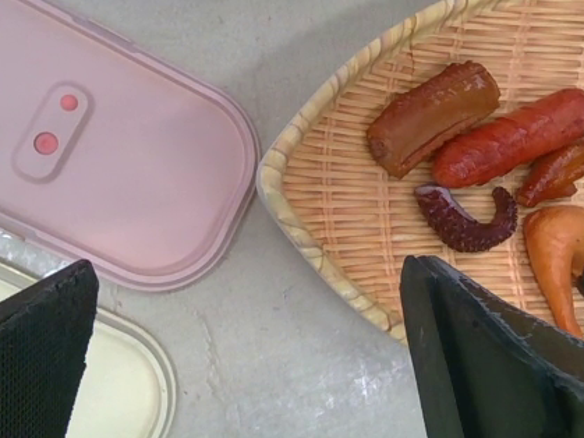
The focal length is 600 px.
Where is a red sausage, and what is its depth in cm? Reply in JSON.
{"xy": [545, 123], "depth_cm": 30.1}
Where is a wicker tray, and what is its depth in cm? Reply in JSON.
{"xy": [534, 23], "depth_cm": 31.4}
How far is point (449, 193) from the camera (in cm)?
29.9
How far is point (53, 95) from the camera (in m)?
0.273
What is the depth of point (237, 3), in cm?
30.1
